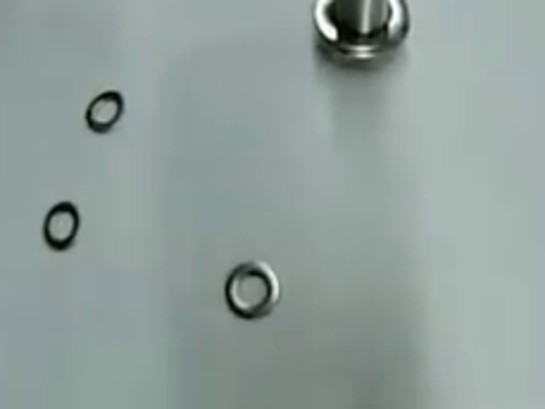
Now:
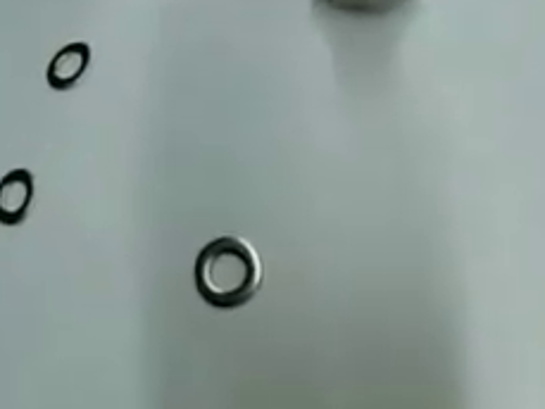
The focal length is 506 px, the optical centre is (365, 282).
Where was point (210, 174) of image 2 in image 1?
[233, 211]
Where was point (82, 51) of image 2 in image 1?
[116, 99]
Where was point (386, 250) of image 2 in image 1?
[380, 274]
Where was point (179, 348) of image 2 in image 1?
[210, 355]
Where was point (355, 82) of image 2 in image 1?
[353, 131]
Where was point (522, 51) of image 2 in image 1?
[495, 100]
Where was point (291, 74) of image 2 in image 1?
[299, 125]
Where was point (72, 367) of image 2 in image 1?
[116, 373]
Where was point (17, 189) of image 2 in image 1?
[65, 219]
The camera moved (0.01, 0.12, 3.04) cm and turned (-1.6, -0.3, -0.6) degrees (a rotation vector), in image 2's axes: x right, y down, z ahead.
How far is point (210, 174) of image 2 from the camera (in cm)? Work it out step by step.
In image 1: (233, 211)
Lens distortion: too large to triangulate
Estimated depth ~ 13.8 cm
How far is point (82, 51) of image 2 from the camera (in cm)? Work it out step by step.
In image 1: (116, 99)
Lens distortion: too large to triangulate
Estimated depth ~ 14.2 cm
